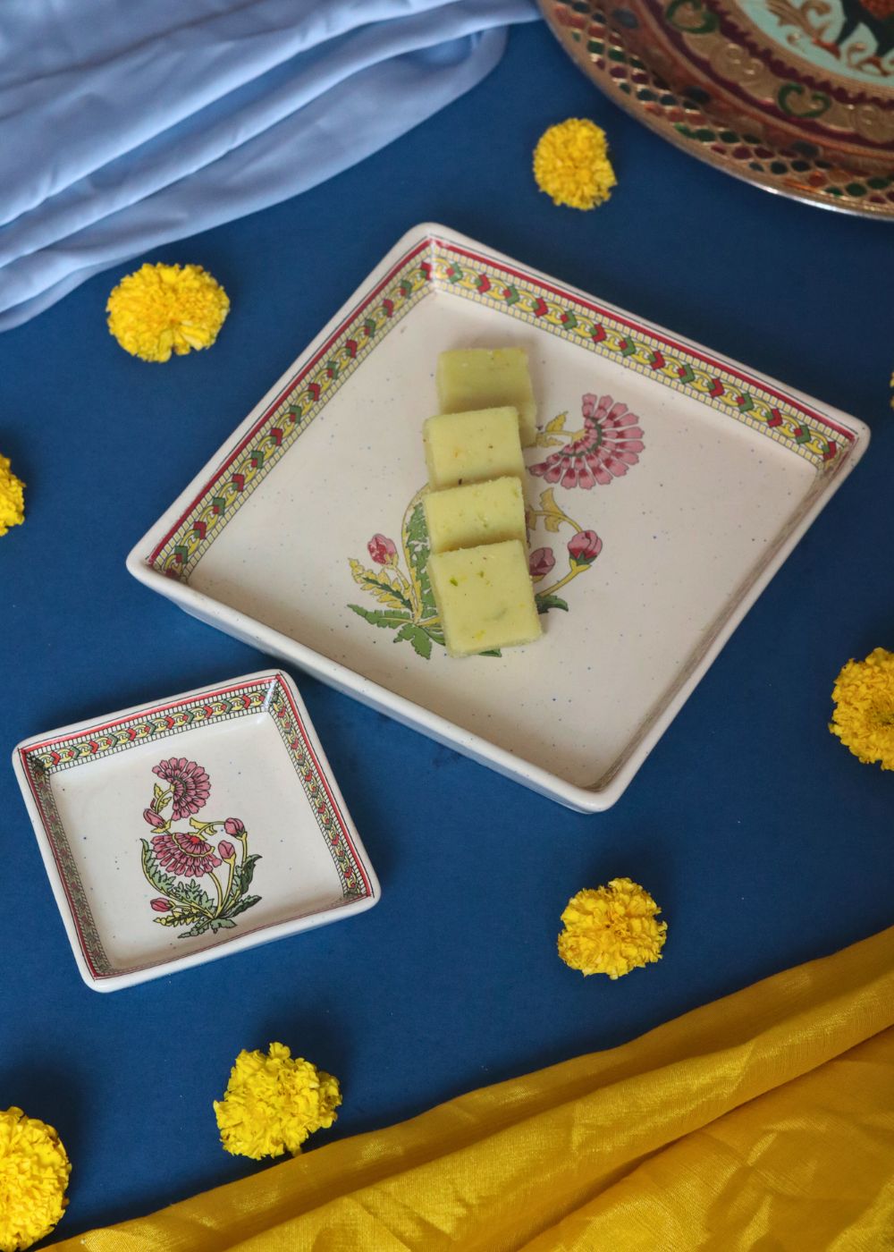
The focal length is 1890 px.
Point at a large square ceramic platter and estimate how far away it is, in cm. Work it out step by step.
Location: (599, 516)
Edges: (163, 516), (829, 496)
Size in pixels = sqrt((829 - 163)**2 + (516 - 496)**2) = 666 px
Physical size ~ 27.5 cm
Depth = focal length * physical size / size in pixels = 1890 * 27.5 / 666 = 78.0 cm
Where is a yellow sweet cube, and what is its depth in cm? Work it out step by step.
Location: (484, 597)
Edges: (465, 548), (503, 647)
Size in pixels = sqrt((503 - 465)**2 + (647 - 548)**2) = 106 px
Physical size ~ 4.0 cm
Depth = focal length * physical size / size in pixels = 1890 * 4.0 / 106 = 71.3 cm
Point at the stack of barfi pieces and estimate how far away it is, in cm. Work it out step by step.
Location: (481, 498)
Edges: (478, 348), (481, 651)
Size in pixels = sqrt((481 - 478)**2 + (651 - 348)**2) = 303 px
Physical size ~ 11.9 cm
Depth = focal length * physical size / size in pixels = 1890 * 11.9 / 303 = 74.2 cm
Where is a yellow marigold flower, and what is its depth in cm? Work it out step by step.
Location: (274, 1103)
Edges: (221, 1129), (331, 1074)
Size in pixels = sqrt((331 - 221)**2 + (1129 - 1074)**2) = 123 px
Physical size ~ 4.4 cm
Depth = focal length * physical size / size in pixels = 1890 * 4.4 / 123 = 67.6 cm
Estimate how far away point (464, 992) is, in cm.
72.1
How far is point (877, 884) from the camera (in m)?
0.742
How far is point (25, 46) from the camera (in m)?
0.829
